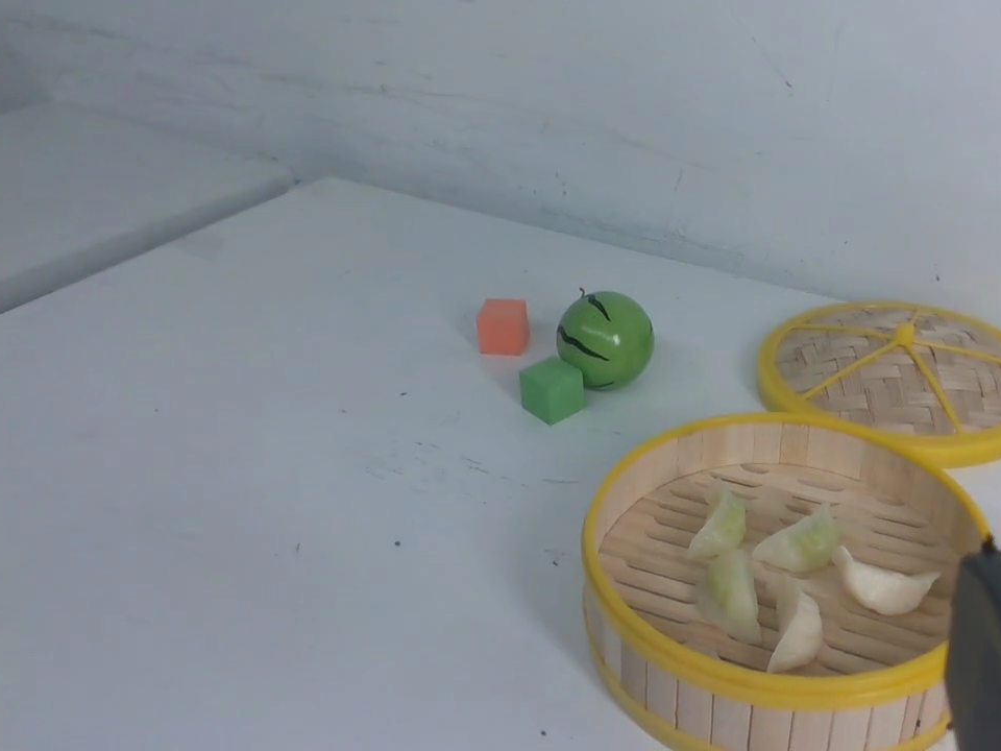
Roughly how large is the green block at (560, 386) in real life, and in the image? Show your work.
Physical span ≈ 5.3 cm
Endpoints: (521, 404), (582, 377)
Apparent span = √((582 − 521)² + (404 − 377)²) = 67 px
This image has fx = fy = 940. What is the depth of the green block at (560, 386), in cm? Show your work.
Distance = focal length × physical span ÷ apparent span = 940 × 5.3 ÷ 67 = 74.4 cm
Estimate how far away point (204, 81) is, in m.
1.222
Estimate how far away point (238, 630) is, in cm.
54.6
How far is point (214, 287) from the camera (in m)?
0.923
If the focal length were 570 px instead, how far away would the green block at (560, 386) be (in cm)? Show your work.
Distance = focal length × physical span ÷ apparent span = 570 × 5.3 ÷ 67 = 45.1 cm
